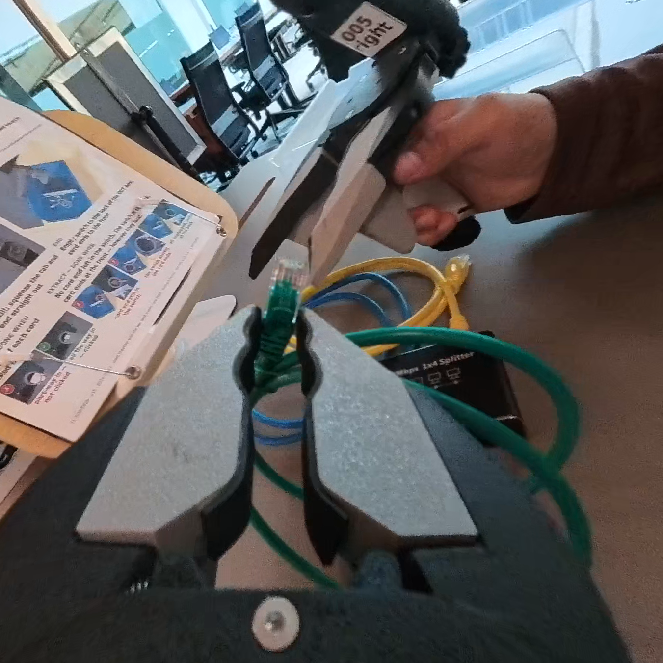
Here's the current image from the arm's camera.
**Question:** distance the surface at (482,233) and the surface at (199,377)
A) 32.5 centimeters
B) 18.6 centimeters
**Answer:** A

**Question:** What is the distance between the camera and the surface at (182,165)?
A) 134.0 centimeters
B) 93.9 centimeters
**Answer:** B

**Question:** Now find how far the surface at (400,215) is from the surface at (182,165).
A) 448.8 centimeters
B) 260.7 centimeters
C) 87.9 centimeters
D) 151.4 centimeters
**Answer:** C

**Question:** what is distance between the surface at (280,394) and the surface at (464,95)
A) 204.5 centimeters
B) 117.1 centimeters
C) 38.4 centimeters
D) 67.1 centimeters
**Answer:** C

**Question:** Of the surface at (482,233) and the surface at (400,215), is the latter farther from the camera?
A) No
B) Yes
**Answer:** A

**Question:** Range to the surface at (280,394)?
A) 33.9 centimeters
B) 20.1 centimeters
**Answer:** A

